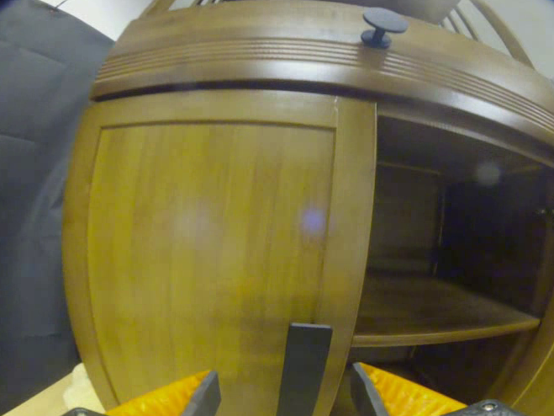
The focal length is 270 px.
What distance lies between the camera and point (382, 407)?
0.275ft

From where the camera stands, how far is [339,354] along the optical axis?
0.617 ft

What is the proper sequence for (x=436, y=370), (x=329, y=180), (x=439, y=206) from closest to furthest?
1. (x=329, y=180)
2. (x=436, y=370)
3. (x=439, y=206)

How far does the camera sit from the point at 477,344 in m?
0.33

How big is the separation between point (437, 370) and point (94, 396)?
74.4cm

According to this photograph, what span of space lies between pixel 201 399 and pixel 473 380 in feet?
1.61

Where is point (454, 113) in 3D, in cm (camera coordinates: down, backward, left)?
(-11.3, -21.0, -17.5)

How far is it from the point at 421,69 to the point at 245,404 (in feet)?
1.36

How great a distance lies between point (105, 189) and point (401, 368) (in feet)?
2.52

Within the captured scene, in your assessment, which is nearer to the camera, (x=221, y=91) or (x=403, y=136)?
(x=221, y=91)

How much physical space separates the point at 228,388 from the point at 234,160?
231 mm

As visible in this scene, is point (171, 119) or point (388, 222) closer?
point (171, 119)

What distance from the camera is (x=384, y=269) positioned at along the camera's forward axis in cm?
58.2

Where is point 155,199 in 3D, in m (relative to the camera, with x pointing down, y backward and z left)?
(-0.010, -0.204, 0.099)

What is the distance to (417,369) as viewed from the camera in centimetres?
50.0

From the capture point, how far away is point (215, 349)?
19.6 centimetres

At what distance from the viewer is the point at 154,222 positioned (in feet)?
0.67

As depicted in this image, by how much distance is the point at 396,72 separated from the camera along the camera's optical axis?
206 mm

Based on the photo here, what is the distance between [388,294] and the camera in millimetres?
379

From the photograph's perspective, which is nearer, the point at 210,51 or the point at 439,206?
the point at 210,51

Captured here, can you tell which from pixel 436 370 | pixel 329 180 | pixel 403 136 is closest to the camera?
pixel 329 180

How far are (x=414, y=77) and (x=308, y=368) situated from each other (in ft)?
1.00

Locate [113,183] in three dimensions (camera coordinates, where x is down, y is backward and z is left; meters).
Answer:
(-0.028, -0.206, 0.144)
